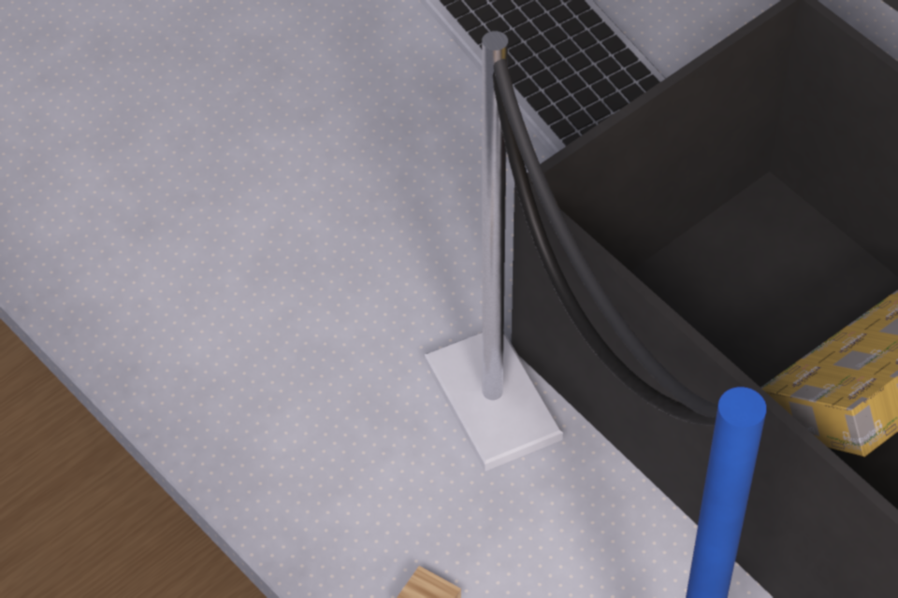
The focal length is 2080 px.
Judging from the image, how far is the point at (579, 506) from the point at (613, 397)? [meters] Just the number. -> 0.09
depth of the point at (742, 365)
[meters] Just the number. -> 1.70
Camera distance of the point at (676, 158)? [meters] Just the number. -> 1.67
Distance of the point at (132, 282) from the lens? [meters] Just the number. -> 1.76
